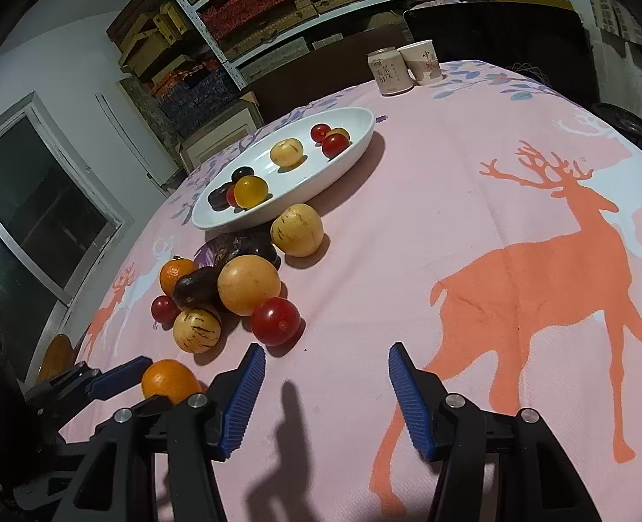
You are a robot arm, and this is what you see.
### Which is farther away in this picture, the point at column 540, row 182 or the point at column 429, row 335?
the point at column 540, row 182

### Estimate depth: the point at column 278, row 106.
1255 mm

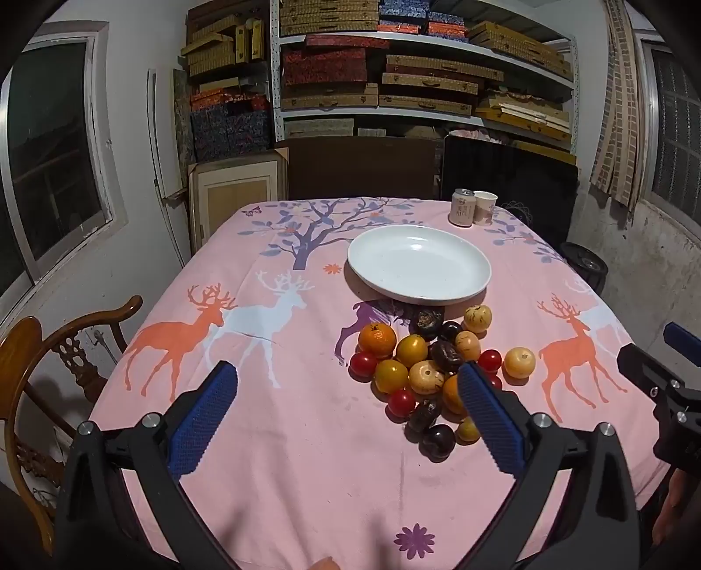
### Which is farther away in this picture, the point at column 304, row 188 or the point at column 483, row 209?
the point at column 304, row 188

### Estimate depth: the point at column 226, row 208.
1444 mm

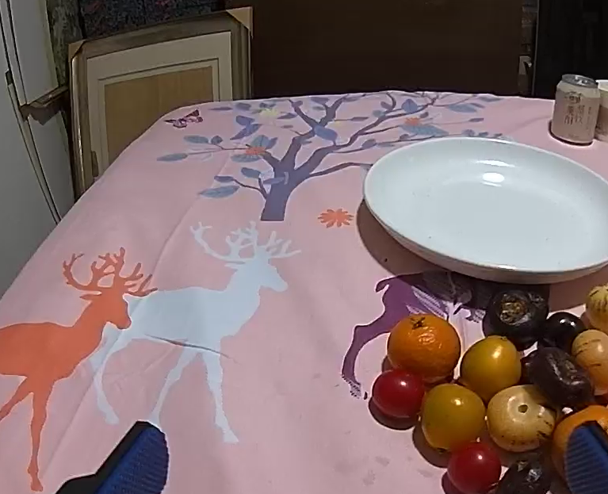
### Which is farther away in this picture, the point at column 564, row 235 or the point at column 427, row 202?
the point at column 427, row 202

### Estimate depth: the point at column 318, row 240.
436 mm

